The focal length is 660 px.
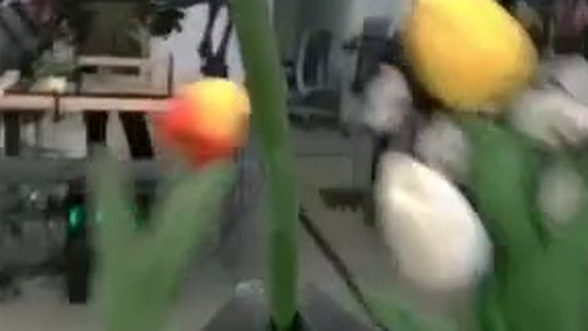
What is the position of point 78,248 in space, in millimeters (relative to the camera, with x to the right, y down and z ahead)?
(-914, 349, 2712)

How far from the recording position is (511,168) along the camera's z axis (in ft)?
0.828

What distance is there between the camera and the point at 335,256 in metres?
3.497

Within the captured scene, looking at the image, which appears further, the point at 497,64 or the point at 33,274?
the point at 33,274

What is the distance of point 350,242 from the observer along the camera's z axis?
371.0 cm

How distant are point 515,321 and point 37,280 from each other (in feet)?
9.619

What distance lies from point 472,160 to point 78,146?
305.8 cm

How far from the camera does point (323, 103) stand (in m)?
6.119

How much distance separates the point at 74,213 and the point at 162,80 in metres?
0.724

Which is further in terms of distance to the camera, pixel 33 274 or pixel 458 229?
pixel 33 274

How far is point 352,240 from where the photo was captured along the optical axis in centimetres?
374.9

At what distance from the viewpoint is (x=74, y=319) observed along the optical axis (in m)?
2.587

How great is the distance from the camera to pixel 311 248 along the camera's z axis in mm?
3598

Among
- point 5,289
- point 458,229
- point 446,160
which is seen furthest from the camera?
point 5,289

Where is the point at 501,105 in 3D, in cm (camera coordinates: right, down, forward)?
(7.3, -2.1, 24.6)

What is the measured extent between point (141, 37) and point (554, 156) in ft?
9.672

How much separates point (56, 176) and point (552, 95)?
8.986ft

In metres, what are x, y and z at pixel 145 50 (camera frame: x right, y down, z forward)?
(-0.690, -0.534, 3.037)

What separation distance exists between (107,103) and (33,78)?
18.33 inches

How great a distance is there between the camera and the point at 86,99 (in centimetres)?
268.4

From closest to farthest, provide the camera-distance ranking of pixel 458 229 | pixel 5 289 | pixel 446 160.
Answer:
pixel 458 229 → pixel 446 160 → pixel 5 289

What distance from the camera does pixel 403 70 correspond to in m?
0.265
